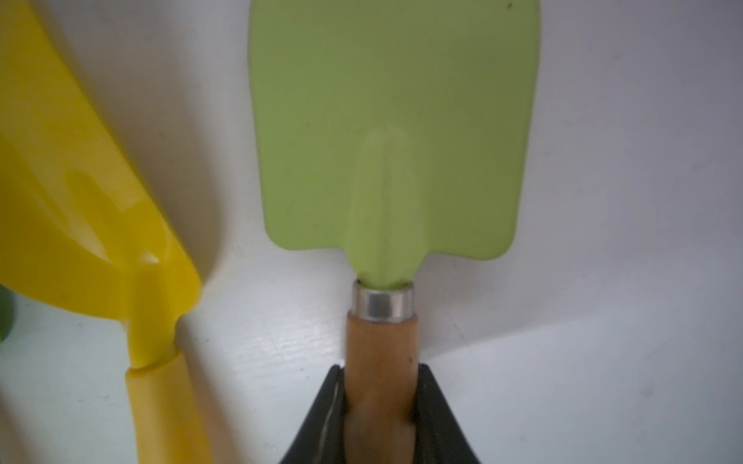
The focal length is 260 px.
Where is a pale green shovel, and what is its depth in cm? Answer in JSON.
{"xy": [393, 120], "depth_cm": 7.1}
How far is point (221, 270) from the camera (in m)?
0.096
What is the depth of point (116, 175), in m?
0.078
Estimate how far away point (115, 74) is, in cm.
7.8
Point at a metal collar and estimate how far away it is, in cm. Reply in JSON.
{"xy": [381, 306], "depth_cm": 7.2}
